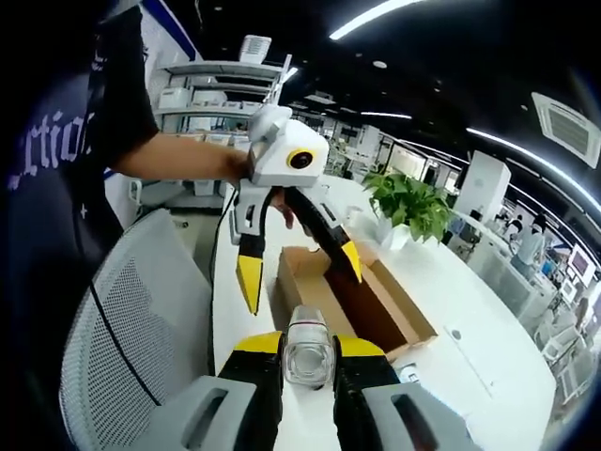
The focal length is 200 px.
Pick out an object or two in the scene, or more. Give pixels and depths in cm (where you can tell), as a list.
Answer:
- green plant (413, 202): 63.0 cm
- shoe box (362, 301): 40.0 cm
- chair (140, 329)

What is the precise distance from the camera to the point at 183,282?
293 millimetres

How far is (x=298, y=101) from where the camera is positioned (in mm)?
5338

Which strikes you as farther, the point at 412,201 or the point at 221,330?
the point at 412,201

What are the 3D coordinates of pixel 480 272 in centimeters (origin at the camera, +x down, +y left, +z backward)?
(44.1, -252.8, -212.1)

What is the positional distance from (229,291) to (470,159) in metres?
6.273

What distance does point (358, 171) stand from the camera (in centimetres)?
551.8

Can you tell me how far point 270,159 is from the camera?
0.546 feet

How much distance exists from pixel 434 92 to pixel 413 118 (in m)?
1.919

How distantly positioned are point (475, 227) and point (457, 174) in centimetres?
283.4

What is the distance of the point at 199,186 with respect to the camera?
6.955 ft

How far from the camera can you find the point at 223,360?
10.45 inches

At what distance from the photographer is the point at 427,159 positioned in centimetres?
494.6

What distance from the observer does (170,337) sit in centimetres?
21.7

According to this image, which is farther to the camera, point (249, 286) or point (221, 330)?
point (221, 330)

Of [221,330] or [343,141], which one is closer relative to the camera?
[221,330]

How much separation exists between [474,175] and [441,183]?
3.938ft

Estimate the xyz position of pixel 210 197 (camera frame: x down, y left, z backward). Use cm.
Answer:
(-57.6, 128.4, -229.5)
